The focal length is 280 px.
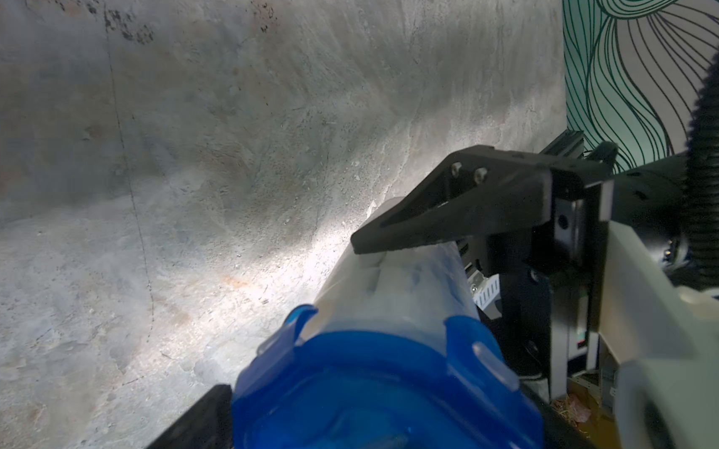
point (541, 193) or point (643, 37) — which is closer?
point (541, 193)

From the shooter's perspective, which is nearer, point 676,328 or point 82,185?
point 676,328

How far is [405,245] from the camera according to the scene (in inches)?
4.89

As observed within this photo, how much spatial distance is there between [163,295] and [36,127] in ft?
0.369

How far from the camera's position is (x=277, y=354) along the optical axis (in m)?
0.073

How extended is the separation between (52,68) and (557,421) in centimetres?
27.1

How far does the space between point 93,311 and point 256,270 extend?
0.330 ft

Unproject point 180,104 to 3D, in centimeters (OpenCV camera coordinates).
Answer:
(-12.0, -7.6, 19.5)

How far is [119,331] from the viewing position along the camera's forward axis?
0.621ft

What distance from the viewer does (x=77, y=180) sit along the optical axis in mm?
171

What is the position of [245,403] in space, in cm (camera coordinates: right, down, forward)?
(-2.8, 4.2, 7.0)

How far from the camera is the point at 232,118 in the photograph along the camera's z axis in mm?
213

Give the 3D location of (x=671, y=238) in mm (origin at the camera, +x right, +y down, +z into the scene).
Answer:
(152, 6, 134)

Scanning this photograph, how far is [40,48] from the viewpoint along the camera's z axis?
0.158 metres

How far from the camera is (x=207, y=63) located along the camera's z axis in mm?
201

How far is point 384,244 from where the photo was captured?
126mm

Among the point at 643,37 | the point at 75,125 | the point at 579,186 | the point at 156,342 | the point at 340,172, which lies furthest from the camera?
the point at 643,37

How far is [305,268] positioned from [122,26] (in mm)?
194

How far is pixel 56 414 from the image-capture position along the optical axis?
176mm

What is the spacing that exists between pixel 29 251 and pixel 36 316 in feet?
0.121

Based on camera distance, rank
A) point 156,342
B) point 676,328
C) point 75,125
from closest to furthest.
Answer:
1. point 676,328
2. point 75,125
3. point 156,342

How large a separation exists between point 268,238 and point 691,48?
27.03 inches

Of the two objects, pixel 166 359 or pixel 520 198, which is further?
pixel 166 359
